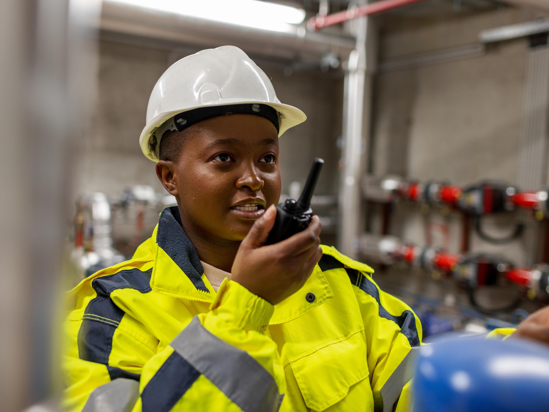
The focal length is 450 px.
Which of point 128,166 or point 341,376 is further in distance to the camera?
point 128,166

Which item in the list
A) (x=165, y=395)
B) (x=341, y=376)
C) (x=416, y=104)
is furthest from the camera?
(x=416, y=104)

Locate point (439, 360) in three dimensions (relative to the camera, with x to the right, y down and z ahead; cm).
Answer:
(11, 10, 29)

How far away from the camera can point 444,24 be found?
12.0 ft

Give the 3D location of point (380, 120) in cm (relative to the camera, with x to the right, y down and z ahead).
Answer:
(99, -79, 415)

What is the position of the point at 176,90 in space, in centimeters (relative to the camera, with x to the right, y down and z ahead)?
(-19, -23, 87)

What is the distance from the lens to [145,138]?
968 millimetres

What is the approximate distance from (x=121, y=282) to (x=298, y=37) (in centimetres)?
229

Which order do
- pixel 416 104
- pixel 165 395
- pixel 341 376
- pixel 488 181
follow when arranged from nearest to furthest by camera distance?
1. pixel 165 395
2. pixel 341 376
3. pixel 488 181
4. pixel 416 104

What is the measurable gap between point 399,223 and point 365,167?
665 millimetres

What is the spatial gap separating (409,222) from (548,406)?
379cm

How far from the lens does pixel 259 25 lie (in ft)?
8.42

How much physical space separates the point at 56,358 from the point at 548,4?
2545 mm

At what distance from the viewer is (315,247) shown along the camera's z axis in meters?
0.70

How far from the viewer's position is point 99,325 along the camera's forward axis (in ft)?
2.49

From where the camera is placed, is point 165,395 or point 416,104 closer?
point 165,395

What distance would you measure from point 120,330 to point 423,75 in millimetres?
3671

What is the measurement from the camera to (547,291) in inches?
107

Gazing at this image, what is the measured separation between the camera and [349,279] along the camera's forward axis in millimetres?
988

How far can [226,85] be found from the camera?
86 cm

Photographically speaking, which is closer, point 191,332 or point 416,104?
point 191,332

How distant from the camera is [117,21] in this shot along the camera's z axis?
2313 millimetres

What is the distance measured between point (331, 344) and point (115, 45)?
296 centimetres
